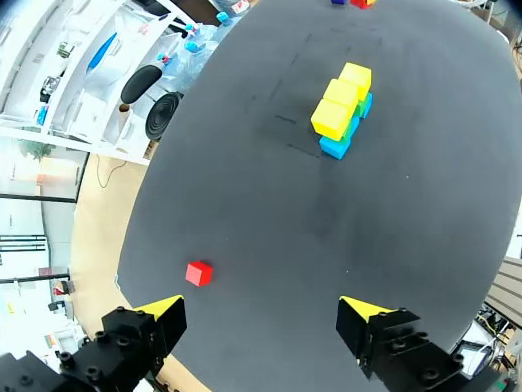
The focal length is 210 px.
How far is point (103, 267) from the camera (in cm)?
184.1
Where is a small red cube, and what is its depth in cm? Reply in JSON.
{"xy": [200, 272], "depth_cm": 31.7}
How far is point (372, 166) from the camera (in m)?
0.245
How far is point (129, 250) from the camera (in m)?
0.439
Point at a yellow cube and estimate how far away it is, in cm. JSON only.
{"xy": [331, 117], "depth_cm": 18.3}
